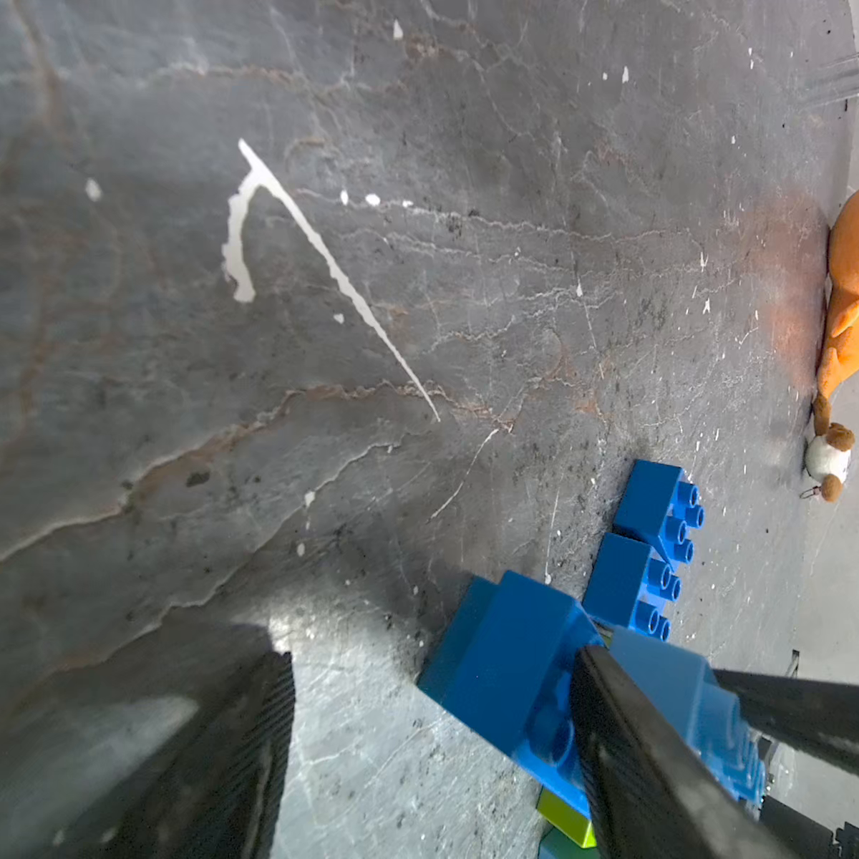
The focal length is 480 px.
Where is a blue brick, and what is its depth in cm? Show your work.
Pixel: (497, 675)
Edge pixels: (493, 745), (591, 620)
Apparent size = √((591 - 493)² + (745 - 620)²) = 159 px
Real size ≈ 3.4 cm
Distance = focal length · real size / apparent size = 480 · 3.4 / 159 = 10.3 cm
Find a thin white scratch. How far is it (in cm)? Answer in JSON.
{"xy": [258, 180], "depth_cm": 8.4}
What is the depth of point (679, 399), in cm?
24.1
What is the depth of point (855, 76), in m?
0.559
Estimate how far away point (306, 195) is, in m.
0.091
